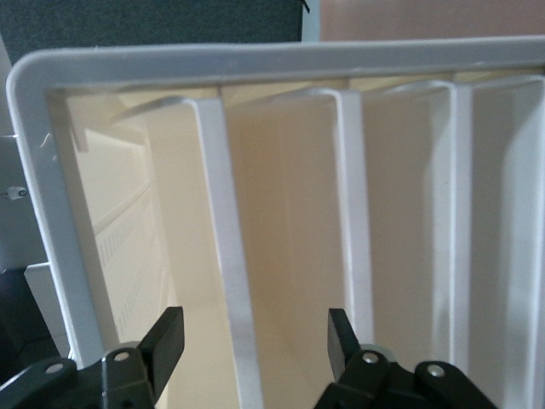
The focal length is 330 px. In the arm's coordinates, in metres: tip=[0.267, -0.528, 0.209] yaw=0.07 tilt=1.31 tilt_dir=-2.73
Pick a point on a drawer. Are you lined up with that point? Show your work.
Drawer: at (234, 256)
Going straight down, the gripper lands at: (360, 308)
Gap right in the image ≈ -0.003 m
Gap up in the image ≈ 0.044 m
Image right, in the arm's axes = (cos(yaw), sin(yaw)) = (cos(0.07), sin(0.07)) = (0.998, 0.070)
Image up, in the arm's axes = (-sin(yaw), cos(yaw)) = (-0.070, 0.998)
Move = gap right × image right + gap up × image up = -0.003 × (0.998, 0.070) + 0.044 × (-0.070, 0.998) = (-0.006, 0.044) m
Target = tip + move = (0.267, -0.528) + (-0.006, 0.044) = (0.261, -0.484) m
Length of the move = √((-0.006)² + 0.044²) = 0.044 m
Lined up (within 0.02 m)? 0.044 ≥ 0.02, so no
